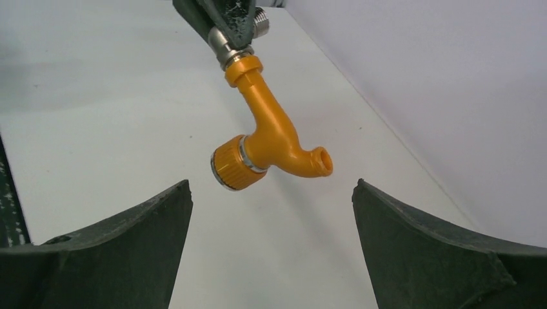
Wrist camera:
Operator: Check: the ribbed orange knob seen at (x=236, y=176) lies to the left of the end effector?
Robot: yes
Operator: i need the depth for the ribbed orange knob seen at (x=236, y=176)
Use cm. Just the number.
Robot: 20.1
